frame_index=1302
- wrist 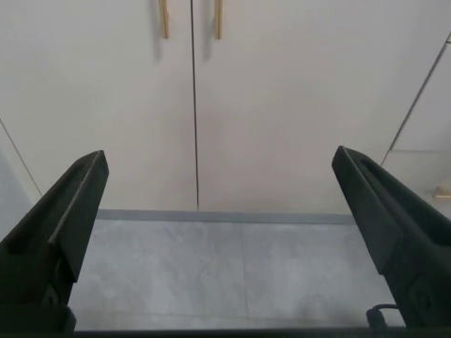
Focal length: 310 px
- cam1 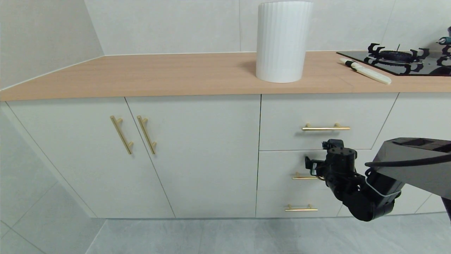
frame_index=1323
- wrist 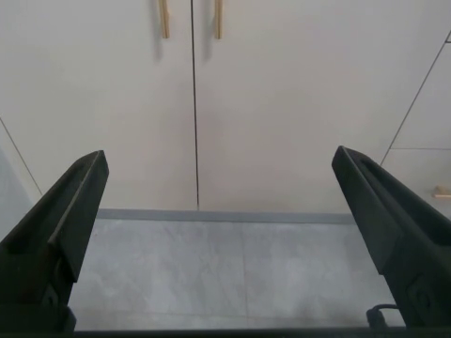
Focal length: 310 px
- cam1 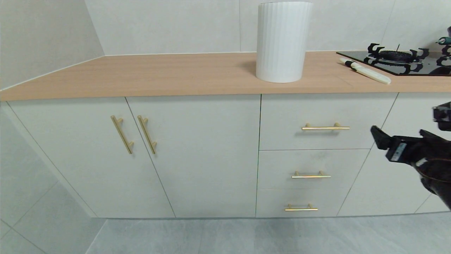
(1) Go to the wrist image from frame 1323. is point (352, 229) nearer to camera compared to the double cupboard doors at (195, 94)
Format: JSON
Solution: {"estimate": false}
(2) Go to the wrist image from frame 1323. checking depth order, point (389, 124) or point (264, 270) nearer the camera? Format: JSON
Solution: {"estimate": "point (389, 124)"}
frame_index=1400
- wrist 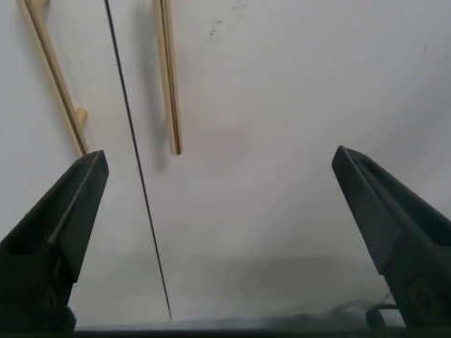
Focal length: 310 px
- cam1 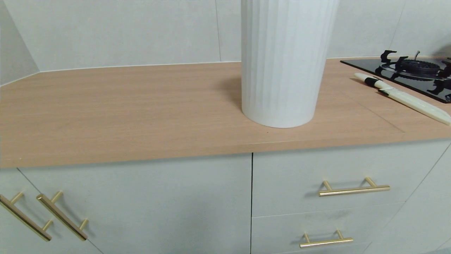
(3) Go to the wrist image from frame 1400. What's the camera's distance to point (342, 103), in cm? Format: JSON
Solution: {"estimate_cm": 25.7}
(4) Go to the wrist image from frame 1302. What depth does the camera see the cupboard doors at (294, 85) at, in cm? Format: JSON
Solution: {"estimate_cm": 56.3}
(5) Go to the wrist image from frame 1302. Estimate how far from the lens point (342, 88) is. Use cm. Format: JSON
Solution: {"estimate_cm": 57.3}
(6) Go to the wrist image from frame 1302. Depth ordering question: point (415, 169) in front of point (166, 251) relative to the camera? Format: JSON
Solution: {"estimate": true}
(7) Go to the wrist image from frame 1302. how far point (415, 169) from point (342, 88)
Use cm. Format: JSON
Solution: {"estimate_cm": 32.1}
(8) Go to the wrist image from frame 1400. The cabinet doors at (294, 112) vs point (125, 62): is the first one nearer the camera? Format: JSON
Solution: {"estimate": false}
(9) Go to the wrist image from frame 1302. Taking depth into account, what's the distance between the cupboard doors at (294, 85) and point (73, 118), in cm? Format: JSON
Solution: {"estimate_cm": 43.2}
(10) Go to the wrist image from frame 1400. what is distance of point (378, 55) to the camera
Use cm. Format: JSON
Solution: {"estimate_cm": 23.2}
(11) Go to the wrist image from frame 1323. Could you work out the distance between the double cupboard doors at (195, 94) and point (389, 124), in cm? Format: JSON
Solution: {"estimate_cm": 39.6}
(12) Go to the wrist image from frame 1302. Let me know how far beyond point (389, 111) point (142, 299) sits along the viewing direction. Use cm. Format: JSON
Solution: {"estimate_cm": 15.1}
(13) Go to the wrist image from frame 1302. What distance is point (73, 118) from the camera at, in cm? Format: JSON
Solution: {"estimate_cm": 58.7}
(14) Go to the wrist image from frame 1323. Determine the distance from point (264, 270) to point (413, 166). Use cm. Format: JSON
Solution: {"estimate_cm": 44.2}
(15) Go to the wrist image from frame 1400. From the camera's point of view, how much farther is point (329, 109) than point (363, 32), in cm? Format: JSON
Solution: {"estimate_cm": 4.3}
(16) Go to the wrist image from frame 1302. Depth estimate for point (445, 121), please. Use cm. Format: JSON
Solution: {"estimate_cm": 64.5}
